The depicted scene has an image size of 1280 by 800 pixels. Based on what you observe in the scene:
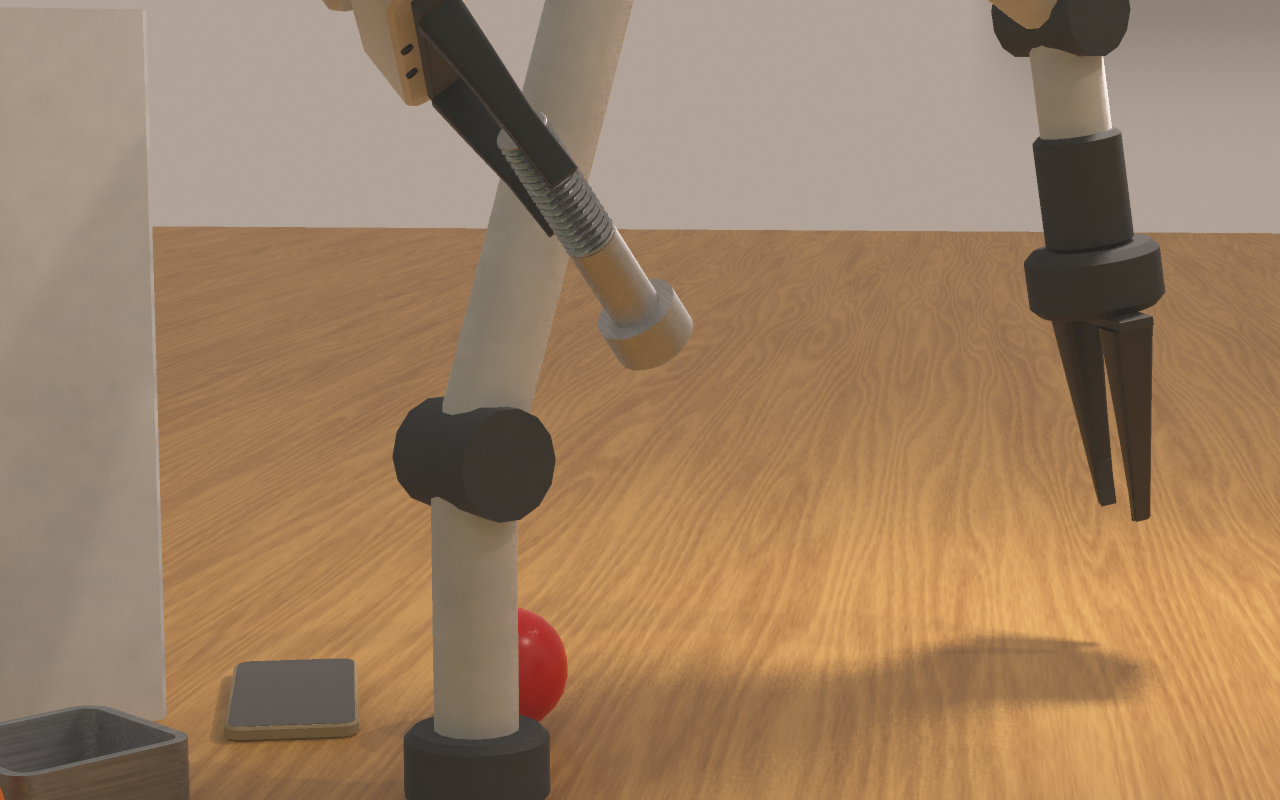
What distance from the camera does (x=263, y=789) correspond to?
114.2 cm

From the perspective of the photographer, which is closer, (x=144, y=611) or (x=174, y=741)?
(x=174, y=741)

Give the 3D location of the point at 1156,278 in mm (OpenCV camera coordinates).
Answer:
(293, -69, 1349)

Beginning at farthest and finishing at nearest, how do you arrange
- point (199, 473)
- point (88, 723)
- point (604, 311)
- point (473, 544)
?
point (199, 473) → point (88, 723) → point (473, 544) → point (604, 311)

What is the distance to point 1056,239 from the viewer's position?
4.444 ft

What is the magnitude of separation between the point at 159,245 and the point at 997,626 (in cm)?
374.5

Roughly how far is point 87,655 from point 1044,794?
0.498m

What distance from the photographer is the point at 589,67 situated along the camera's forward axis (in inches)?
43.23

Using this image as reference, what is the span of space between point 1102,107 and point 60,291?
582 millimetres

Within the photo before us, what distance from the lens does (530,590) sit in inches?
62.56

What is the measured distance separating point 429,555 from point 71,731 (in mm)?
562

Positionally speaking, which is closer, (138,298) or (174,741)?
(174,741)

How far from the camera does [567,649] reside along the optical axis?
1.423m

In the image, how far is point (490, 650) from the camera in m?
1.097

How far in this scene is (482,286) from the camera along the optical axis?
3.592 ft

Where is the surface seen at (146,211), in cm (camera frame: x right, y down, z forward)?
(-25.6, -9.8, 123.2)

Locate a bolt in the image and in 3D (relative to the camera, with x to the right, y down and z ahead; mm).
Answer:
(607,266), at (-12, -47, 842)

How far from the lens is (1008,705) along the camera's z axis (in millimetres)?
1293
